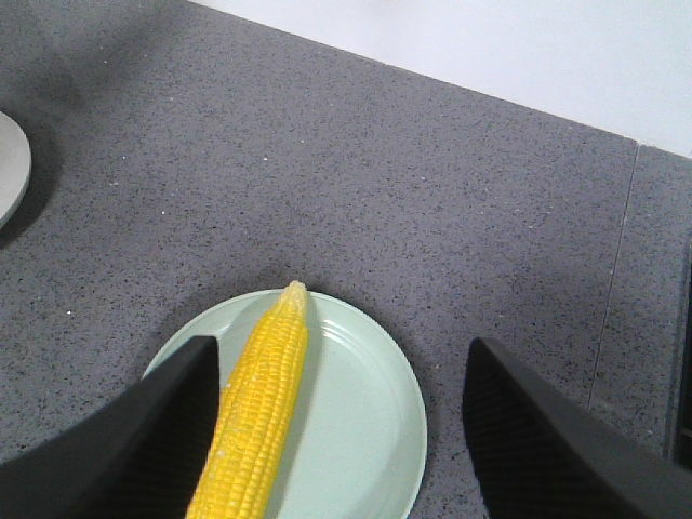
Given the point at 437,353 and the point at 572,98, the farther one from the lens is the point at 572,98.
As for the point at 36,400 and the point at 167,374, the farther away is the point at 36,400.
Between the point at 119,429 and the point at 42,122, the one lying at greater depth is the point at 42,122.
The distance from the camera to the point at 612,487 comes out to 6.5 cm.
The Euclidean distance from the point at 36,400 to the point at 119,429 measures 35.2 cm.
